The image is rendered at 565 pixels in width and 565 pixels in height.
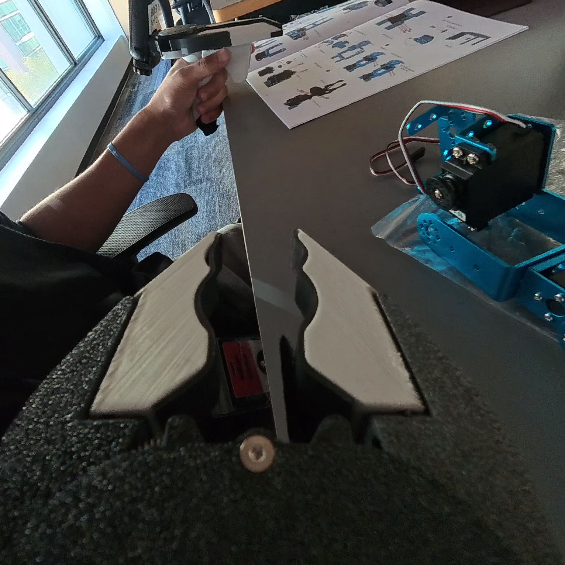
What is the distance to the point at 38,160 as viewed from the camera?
5.455 ft

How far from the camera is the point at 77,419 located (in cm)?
5.9

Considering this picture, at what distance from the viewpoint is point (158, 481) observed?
0.049 meters

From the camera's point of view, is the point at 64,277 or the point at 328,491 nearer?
the point at 328,491

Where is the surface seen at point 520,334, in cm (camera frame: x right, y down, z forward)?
(11.5, 2.4, 15.8)

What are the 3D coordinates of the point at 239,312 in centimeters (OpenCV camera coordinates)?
(-5.3, 3.3, 35.0)

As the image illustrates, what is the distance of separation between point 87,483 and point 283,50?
57.2cm

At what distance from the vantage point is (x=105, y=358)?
0.071 meters

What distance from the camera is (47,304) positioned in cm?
22.7

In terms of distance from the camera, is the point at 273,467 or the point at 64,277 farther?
the point at 64,277

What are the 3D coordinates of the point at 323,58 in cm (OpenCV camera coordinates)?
(5.5, -31.9, 40.5)

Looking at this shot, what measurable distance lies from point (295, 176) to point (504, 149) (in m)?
0.158

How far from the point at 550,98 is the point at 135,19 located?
17.15 inches

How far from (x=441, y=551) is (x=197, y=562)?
0.033 meters

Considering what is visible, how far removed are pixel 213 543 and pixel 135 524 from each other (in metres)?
0.012

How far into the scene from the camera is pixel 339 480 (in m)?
0.051

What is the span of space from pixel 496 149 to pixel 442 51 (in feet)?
0.956

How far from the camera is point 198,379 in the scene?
0.226ft

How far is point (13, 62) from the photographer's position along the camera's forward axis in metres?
2.002

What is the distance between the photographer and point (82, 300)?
259 millimetres
